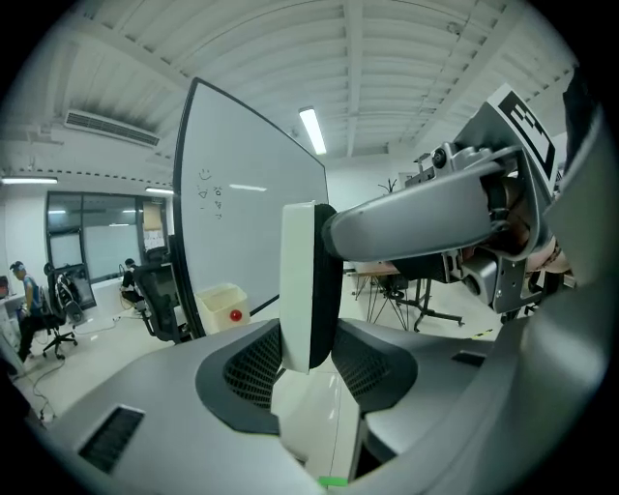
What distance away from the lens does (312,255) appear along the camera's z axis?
0.093 m

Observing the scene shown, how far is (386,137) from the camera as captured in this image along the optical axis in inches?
98.35

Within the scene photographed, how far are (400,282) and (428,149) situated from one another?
3.026 meters

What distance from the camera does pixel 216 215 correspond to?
0.406 metres

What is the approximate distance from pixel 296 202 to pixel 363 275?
2.597 feet

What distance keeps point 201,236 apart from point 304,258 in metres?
0.404

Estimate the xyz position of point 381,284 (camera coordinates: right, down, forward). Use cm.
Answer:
(124.1, 67.9, 224.1)

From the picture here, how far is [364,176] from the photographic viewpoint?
9.853ft

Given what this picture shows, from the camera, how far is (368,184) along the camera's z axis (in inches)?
117.61

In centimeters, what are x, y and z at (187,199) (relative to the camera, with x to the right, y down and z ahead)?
(-32.9, -12.3, 32.4)

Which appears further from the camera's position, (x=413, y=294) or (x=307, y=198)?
(x=413, y=294)

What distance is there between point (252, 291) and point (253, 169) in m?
0.488

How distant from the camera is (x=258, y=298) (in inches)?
21.29

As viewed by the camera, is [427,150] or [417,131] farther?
[427,150]

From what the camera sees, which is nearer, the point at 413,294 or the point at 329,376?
the point at 329,376

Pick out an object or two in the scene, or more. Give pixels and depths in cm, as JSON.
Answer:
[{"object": "eraser", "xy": [298, 285], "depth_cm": 9.4}]

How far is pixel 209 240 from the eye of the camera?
385 millimetres

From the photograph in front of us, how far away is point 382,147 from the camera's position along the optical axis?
283.9 cm
